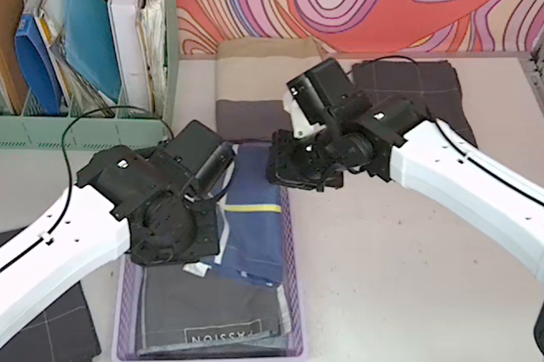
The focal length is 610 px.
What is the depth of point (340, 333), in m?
0.882
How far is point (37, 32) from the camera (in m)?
0.957
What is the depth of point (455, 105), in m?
1.130
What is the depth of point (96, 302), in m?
0.911
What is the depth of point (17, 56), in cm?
97.8
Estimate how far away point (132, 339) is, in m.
0.862
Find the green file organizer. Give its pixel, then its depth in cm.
(97, 17), 95.4 cm
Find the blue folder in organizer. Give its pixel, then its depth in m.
(32, 50), 0.970 m
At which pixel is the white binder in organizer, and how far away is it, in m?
(124, 4), 0.932 m
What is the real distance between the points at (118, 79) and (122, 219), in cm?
56.9
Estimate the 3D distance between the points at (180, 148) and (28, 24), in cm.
48.1
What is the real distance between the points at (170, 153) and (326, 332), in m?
0.466
